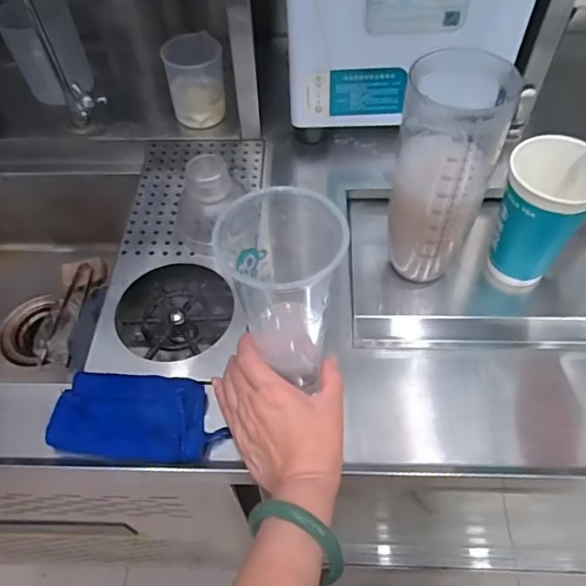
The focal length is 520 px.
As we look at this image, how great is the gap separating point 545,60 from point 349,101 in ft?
0.710

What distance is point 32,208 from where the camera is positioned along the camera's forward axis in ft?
2.482

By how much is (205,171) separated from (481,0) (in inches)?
12.41

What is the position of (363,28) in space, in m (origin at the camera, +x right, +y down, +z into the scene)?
(0.071, -0.268, 0.531)

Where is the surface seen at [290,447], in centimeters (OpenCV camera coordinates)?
(-0.2, 11.3, 38.6)

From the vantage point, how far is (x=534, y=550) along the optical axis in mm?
1029

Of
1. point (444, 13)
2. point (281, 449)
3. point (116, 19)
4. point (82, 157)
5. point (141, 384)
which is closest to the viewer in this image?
point (281, 449)

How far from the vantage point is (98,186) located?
0.737 meters

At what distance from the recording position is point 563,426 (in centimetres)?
65.2

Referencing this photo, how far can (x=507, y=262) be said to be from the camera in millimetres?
544

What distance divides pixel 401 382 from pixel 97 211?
1.661ft

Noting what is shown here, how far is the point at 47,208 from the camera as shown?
0.761m

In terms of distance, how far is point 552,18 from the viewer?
1.740ft

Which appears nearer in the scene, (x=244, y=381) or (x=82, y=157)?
(x=244, y=381)

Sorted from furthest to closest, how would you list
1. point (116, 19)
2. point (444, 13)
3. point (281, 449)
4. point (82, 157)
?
point (82, 157), point (116, 19), point (444, 13), point (281, 449)

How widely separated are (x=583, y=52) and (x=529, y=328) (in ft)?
1.987

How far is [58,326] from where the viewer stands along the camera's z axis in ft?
2.350

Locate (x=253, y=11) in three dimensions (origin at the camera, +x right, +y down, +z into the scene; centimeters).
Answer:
(-4.0, -28.7, 53.3)

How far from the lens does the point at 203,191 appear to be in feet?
1.741

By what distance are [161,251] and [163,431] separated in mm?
211

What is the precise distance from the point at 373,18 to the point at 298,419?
39.9cm

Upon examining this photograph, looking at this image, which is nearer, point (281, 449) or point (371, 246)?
point (281, 449)
